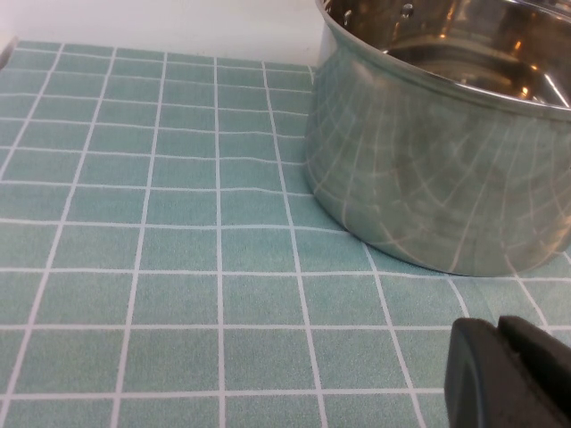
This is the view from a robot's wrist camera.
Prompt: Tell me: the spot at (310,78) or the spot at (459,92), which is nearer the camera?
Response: the spot at (459,92)

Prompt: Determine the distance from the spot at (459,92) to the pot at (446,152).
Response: 37 mm

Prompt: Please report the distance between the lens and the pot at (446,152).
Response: 299 mm

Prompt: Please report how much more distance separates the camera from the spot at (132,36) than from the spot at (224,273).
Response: 235 mm

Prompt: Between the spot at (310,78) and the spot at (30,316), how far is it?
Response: 379 mm

